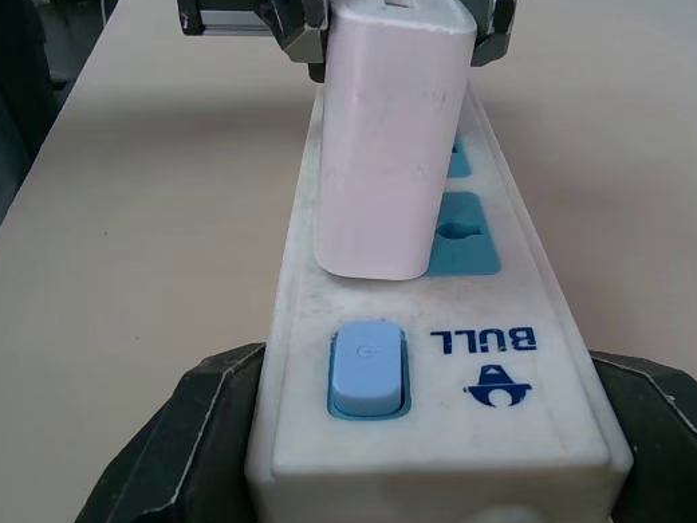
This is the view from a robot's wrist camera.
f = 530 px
(1) Tell me how wide the pale blue switch is. Measure in cm.
Solution: 1.0 centimetres.
